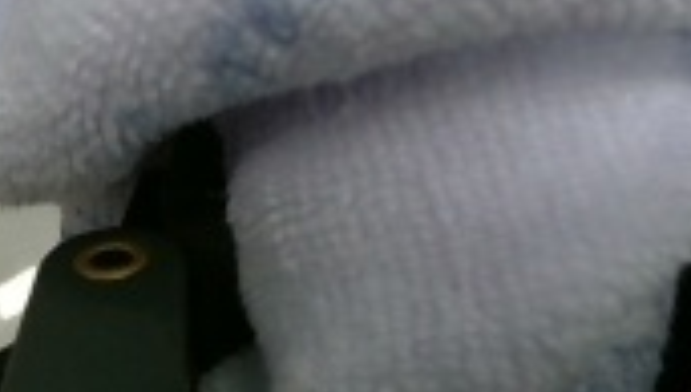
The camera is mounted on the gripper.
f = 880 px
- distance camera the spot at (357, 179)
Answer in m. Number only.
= 0.069
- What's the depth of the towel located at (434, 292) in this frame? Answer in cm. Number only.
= 6.9
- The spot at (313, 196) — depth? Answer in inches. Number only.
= 2.8
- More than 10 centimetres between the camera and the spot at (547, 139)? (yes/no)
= No.
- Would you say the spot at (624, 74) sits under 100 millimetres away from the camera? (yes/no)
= Yes.
